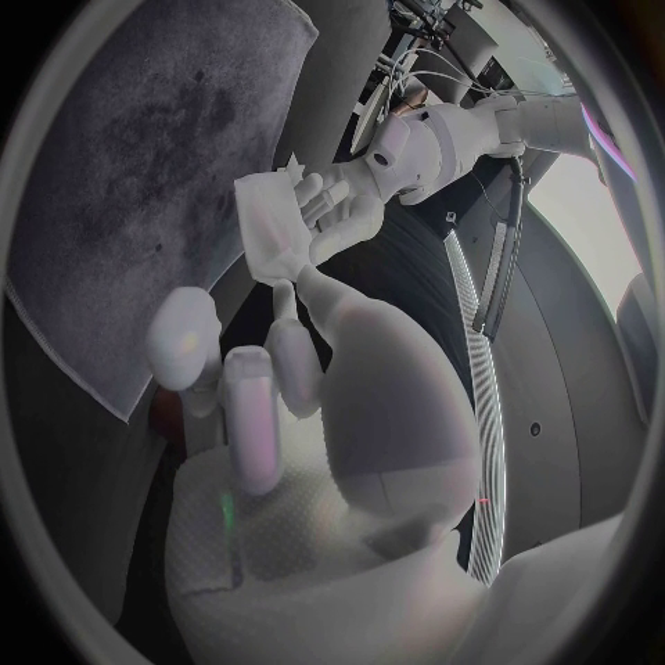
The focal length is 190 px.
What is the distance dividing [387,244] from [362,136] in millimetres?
835

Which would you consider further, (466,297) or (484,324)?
(466,297)

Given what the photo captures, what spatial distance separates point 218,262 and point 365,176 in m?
0.219

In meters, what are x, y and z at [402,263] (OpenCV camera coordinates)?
(0.660, -0.476, 1.524)

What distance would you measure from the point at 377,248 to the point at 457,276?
3.818 feet

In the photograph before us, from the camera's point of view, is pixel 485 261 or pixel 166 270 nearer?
pixel 166 270

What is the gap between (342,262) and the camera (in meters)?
1.256

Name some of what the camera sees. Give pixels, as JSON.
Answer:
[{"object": "mat", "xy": [154, 182]}, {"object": "mask", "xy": [270, 223]}]

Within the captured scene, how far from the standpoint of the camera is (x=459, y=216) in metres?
2.031

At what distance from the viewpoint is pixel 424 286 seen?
60.36 inches

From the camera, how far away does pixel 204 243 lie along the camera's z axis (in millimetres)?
184

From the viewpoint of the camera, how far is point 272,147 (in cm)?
20.7

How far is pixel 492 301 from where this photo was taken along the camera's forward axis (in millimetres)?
533

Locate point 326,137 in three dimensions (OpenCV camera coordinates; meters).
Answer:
(-0.003, -0.393, 0.376)

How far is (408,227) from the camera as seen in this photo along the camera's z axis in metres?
1.866

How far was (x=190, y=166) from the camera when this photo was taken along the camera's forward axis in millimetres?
110

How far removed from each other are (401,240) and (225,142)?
1.852m

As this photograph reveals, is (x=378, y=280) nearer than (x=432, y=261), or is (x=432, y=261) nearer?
(x=378, y=280)
